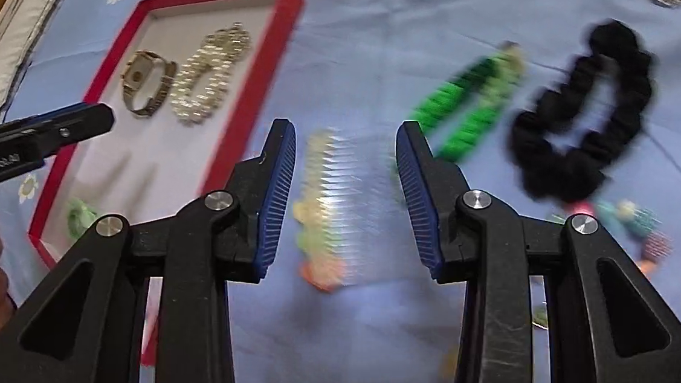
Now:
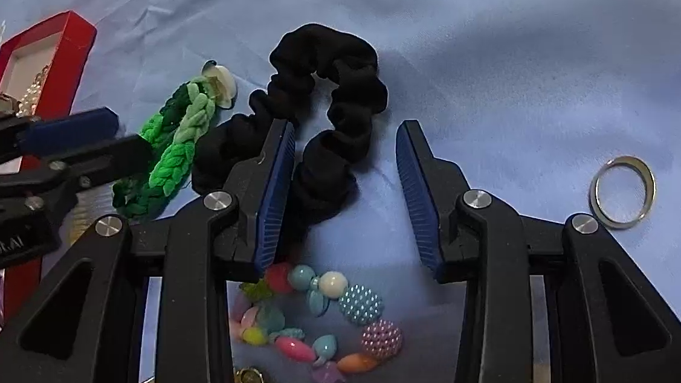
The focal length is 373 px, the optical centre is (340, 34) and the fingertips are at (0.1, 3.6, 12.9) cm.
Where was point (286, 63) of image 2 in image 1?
[599, 46]
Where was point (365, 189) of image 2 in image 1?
[638, 146]
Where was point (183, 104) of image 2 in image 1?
[483, 77]
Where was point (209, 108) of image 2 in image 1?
[509, 82]
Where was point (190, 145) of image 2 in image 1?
[497, 113]
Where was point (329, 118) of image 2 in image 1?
[612, 94]
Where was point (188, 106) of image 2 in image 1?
[489, 78]
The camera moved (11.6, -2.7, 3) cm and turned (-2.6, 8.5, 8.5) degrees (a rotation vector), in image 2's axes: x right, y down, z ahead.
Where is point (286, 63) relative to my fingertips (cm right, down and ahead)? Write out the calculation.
Same point in image 1: (599, 46)
Lens distortion: too large to triangulate
Estimated depth ≈ 13.4 cm
Right of the camera = (x − centre x) × depth ÷ focal length = (286 − 340) × 13.4 ÷ 373 = -1.9 cm
Down from the camera = (y − centre y) × depth ÷ focal length = (63 − 34) × 13.4 ÷ 373 = 1.0 cm
Offset = (right, down, depth) − fingertips = (-1.9, 1.0, 13.4) − (0.1, 3.6, 12.9) = (-2.0, -2.6, 0.5) cm
Between the fingers? no
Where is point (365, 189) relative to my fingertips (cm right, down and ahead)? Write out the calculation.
Same point in image 1: (638, 146)
Lens distortion: too large to triangulate
Estimated depth ≈ 12.0 cm
Right of the camera ≈ 0.9 cm
Down from the camera ≈ 5.3 cm
Offset = (right, down, depth) − fingertips = (0.9, 5.3, 12.0) − (0.1, 3.6, 12.9) = (0.8, 1.7, -0.9) cm
Between the fingers? maybe
